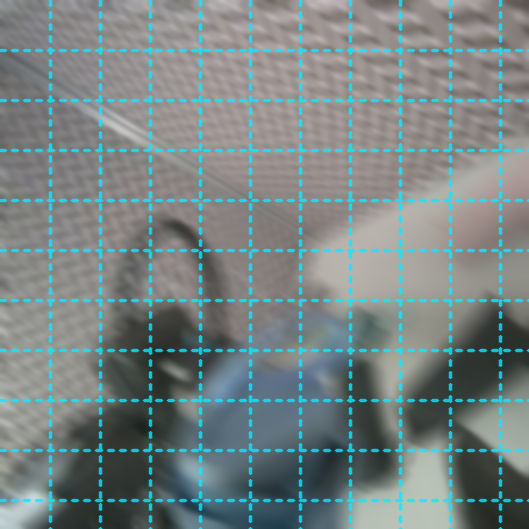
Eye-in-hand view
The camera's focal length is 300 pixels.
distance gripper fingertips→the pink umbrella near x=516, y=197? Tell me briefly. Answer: The pink umbrella near x=516, y=197 is 16.8 inches away.
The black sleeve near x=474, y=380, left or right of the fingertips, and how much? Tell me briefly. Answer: About 8.3 inches to the right, I think.
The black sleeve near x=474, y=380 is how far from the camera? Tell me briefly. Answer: I'd say 12.6 inches.
